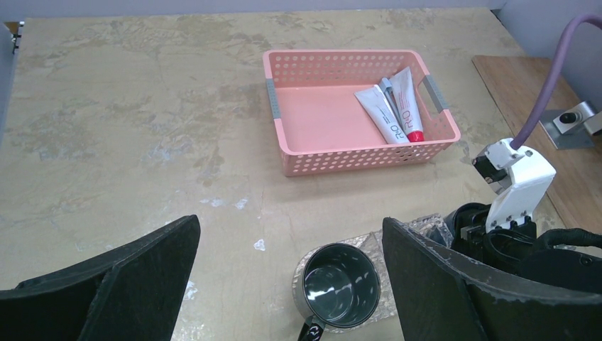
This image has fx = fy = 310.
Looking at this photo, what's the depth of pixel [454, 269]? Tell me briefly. About 8.3 cm.
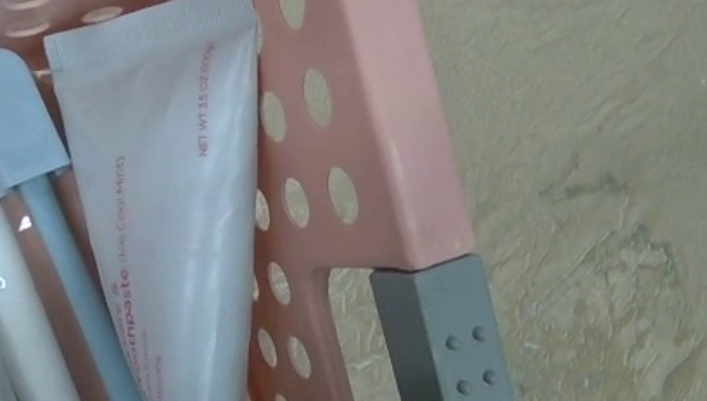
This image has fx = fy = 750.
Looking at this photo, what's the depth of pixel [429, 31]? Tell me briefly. About 20.2 cm.
